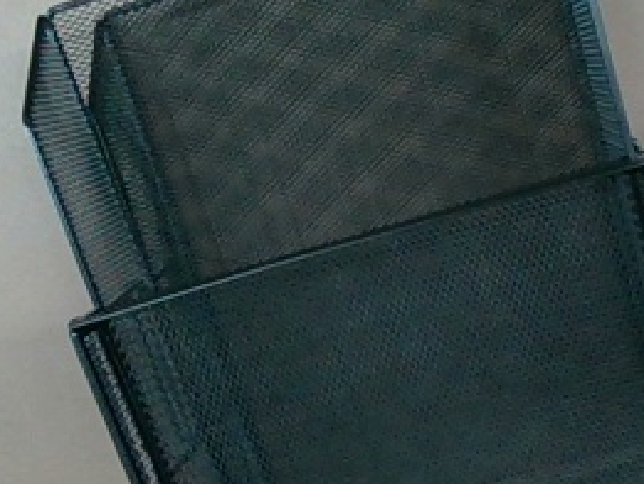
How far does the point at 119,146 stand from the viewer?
0.514 meters

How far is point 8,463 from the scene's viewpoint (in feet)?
1.962

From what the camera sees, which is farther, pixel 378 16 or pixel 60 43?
pixel 378 16

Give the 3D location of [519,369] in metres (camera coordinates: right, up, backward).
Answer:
(0.114, -0.073, -0.539)

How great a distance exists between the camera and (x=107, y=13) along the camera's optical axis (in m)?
0.512

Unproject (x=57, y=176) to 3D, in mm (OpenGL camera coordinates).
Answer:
(-113, 28, -434)

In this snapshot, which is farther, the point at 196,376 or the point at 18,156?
the point at 18,156

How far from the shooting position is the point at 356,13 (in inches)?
20.49

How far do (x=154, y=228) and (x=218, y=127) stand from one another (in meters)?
0.066

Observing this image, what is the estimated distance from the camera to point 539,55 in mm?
510

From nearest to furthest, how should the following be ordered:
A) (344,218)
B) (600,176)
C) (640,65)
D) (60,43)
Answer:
(600,176)
(60,43)
(640,65)
(344,218)

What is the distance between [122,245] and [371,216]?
0.456 ft

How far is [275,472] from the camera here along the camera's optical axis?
0.574m

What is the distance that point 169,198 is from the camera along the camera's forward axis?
555 mm

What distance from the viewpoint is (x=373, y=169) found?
53.5 centimetres

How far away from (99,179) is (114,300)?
6.2 centimetres

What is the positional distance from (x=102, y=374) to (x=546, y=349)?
0.816 ft

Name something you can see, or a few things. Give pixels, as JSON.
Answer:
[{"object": "black two-tier mesh basket", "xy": [391, 322]}]
